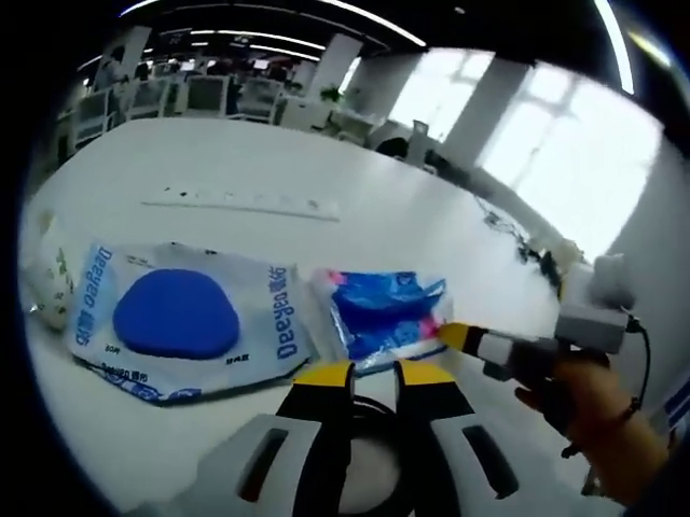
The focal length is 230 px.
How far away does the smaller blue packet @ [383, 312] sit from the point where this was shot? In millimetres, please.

about 198 mm

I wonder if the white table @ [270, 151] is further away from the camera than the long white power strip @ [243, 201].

yes

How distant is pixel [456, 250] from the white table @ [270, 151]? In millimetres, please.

about 462 mm

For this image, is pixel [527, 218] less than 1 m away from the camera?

no

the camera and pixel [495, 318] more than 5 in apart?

yes

